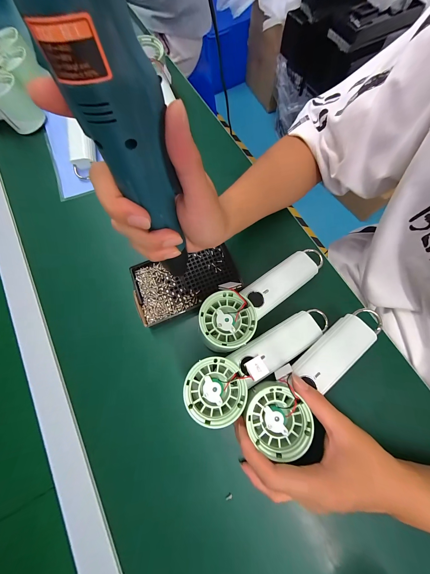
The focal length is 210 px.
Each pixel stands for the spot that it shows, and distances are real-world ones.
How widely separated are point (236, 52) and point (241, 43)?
47 mm

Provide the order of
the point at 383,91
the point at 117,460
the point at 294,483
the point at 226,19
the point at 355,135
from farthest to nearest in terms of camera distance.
the point at 226,19 → the point at 117,460 → the point at 355,135 → the point at 383,91 → the point at 294,483

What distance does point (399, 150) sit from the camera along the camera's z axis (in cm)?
21.3

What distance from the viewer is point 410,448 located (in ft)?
0.770

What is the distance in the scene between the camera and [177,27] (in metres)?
0.661

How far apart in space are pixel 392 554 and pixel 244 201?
460mm

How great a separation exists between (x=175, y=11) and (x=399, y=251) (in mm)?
923

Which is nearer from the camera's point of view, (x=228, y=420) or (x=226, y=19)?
(x=228, y=420)

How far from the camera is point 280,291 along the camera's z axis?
26.3 cm

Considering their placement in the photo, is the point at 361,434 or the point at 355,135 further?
the point at 355,135

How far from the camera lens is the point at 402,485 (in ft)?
0.602

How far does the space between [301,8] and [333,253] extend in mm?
1139

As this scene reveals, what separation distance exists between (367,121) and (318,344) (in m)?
0.248

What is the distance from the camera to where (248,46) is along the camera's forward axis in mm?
1312

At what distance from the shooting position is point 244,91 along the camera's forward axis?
1.378m

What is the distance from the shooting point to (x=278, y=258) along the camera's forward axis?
355 mm

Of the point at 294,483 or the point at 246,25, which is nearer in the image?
the point at 294,483

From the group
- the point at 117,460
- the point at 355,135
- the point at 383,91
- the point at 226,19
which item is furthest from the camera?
the point at 226,19

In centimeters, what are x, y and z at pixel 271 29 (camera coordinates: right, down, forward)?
(27.5, -125.1, 101.6)

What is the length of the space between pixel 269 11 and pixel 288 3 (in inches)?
3.87

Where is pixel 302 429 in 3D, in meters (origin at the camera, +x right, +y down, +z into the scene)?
(0.086, 0.139, 0.205)

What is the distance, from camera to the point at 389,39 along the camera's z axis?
789 mm

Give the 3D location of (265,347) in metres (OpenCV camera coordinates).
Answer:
(0.059, 0.070, 0.242)
